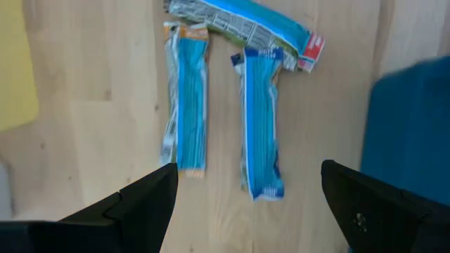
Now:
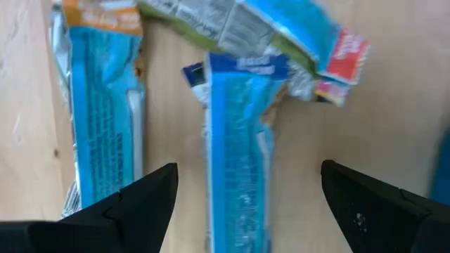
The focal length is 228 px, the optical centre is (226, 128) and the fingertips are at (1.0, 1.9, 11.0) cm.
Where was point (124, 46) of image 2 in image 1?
[201, 46]
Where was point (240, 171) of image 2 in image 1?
[260, 107]
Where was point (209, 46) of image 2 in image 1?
[243, 45]
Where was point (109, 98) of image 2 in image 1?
[193, 73]
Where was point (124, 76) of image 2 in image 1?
[199, 62]
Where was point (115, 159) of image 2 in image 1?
[194, 106]
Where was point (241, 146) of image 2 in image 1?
[261, 94]
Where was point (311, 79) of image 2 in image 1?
[294, 59]
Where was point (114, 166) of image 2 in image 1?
[193, 109]
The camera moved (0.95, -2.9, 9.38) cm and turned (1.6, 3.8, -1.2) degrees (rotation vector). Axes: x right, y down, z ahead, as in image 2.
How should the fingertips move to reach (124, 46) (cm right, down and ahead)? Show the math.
Match in image 1: (201, 46)
Lens distortion: small
Corrected for the turn = (201, 46) rotated by (-1.6, -3.8, 1.2) degrees = (188, 52)
Parallax in x = 188 - 124 = 64 px
Pixels from centre = 188 - 226 = -38 px
Depth = (focal length · move right - pixels from centre · move ahead) / parallax = (228 · 0.95 - (-38) · 9.38) / 64 = (216.6 - (-356.44)) / 64 = 573.04 / 64 = 9.0 cm
Right of the camera = (x - centre x) · depth / focal length = (124 - 226) · 9.0 / 228 = -4.0 cm
Down from the camera = (y - centre y) · depth / focal length = (46 - 128) · 9.0 / 228 = -3.2 cm
Offset = (right, down, depth) - fingertips = (-4.0, -3.2, 9.0) - (1.0, 1.9, 11.0) = (-5.0, -5.1, -2.0) cm
Between the fingers? no
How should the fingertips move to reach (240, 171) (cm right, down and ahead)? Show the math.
Match in image 1: (260, 107)
Lens distortion: small
Corrected for the turn = (260, 107) rotated by (-1.6, -3.8, 1.2) degrees = (245, 114)
Parallax in y = 114 - 171 = -57 px
Pixels from centre = 114 - 128 = -14 px
Depth = (focal length · move down - pixels from centre · move ahead) / parallax = (228 · (-2.9) - (-14) · 9.38) / (-57) = (-661.2 - (-131.32)) / (-57) = -529.88 / (-57) = 9.3 cm
Right of the camera = (x - centre x) · depth / focal length = (240 - 226) · 9.3 / 228 = 0.6 cm
Down from the camera = (y - centre y) · depth / focal length = (171 - 128) · 9.3 / 228 = 1.8 cm
Offset = (right, down, depth) - fingertips = (0.6, 1.8, 9.3) - (1.0, 1.9, 11.0) = (-0.4, -0.1, -1.7) cm
Between the fingers? yes
